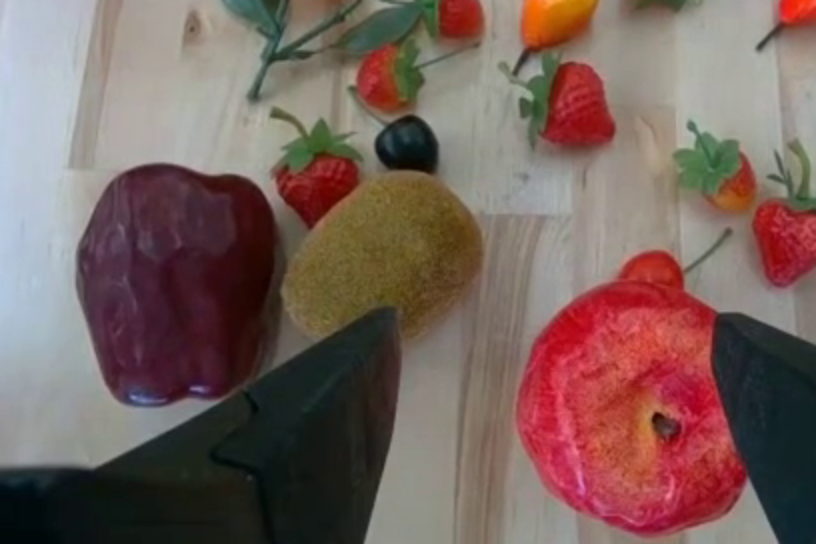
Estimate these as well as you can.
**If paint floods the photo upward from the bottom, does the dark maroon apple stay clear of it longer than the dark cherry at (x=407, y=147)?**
No.

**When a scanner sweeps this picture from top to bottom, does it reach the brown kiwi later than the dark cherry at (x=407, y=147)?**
Yes.

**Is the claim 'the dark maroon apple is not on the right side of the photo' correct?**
Yes.

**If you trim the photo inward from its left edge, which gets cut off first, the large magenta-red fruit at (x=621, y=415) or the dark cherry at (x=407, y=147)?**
The dark cherry.

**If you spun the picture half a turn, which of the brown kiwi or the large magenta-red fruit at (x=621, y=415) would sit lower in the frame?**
The brown kiwi.

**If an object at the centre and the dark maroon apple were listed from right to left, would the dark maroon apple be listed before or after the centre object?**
After.

